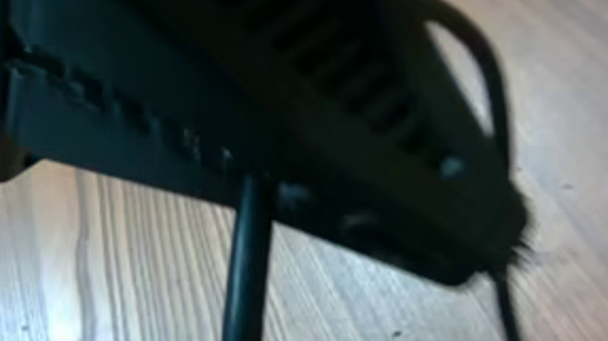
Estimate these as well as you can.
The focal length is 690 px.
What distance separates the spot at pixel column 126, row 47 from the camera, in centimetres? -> 8.9 cm or so.
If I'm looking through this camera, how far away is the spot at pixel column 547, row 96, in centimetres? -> Maybe 45.7 cm.
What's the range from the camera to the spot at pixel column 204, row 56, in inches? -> It's about 3.4 in away.
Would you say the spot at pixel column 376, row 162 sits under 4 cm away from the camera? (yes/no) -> no
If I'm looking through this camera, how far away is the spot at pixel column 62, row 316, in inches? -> It's roughly 17.5 in from the lens.
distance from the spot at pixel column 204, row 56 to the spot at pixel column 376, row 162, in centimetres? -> 2.9 cm
